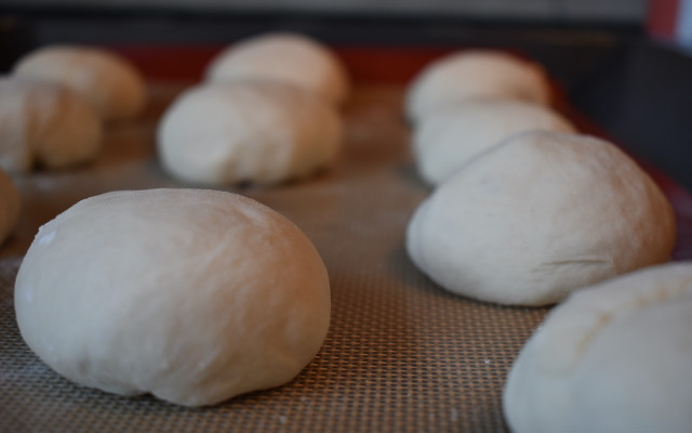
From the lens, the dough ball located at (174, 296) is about 25.6 cm away.
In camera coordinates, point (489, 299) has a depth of 31.6 cm.
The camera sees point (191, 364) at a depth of 25.6 cm.
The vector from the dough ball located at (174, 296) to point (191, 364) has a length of 1.6 cm.
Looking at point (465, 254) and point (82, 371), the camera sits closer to point (82, 371).
